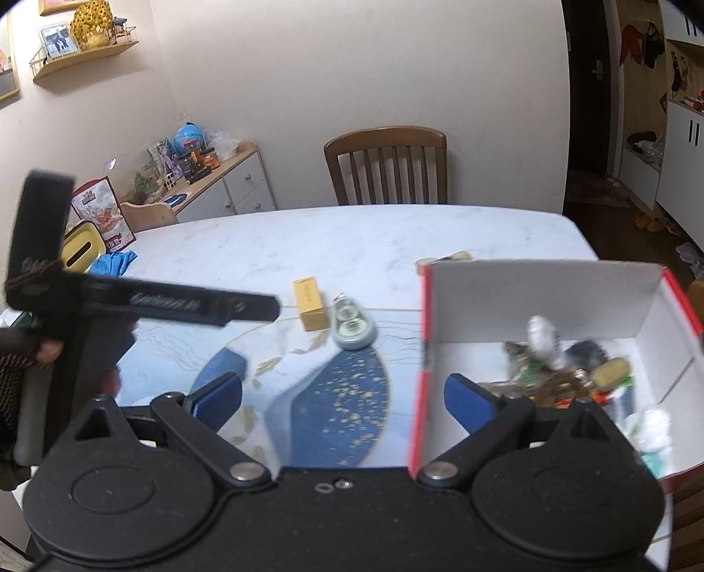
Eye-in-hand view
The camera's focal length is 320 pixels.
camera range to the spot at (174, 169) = 116 centimetres
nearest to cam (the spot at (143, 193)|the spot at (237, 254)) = the spot at (237, 254)
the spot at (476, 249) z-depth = 49 centimetres
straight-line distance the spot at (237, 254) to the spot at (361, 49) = 92 centimetres
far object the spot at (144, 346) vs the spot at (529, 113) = the spot at (529, 113)
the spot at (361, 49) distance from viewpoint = 93 centimetres
